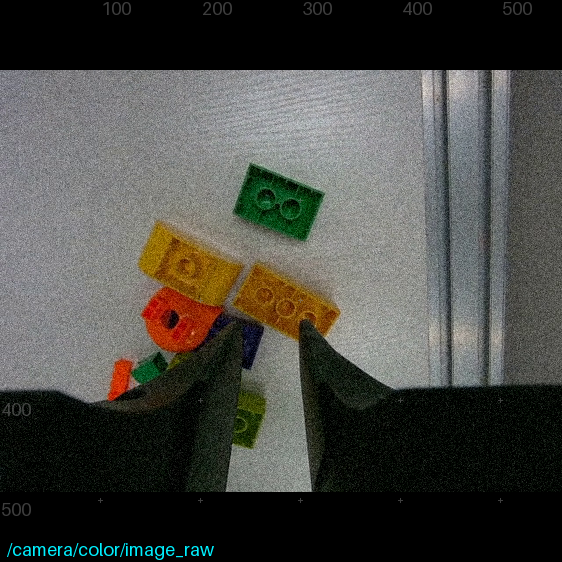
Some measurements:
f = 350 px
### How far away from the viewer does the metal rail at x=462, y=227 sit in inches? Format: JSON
{"estimate_in": 9.7}

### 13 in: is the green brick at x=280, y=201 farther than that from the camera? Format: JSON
{"estimate": false}

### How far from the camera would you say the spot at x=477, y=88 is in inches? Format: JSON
{"estimate_in": 8.7}

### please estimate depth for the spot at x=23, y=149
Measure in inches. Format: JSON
{"estimate_in": 8.6}

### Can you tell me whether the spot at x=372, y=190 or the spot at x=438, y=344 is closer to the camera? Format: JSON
{"estimate": "spot at x=372, y=190"}

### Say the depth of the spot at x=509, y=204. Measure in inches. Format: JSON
{"estimate_in": 9.6}

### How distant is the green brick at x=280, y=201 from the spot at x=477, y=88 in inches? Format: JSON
{"estimate_in": 5.9}

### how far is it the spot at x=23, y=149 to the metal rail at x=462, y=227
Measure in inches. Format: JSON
{"estimate_in": 11.7}

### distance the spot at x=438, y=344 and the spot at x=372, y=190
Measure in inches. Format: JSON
{"estimate_in": 5.1}

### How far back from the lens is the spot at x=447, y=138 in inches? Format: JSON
{"estimate_in": 9.1}

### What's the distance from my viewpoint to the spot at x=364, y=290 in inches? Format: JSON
{"estimate_in": 9.5}

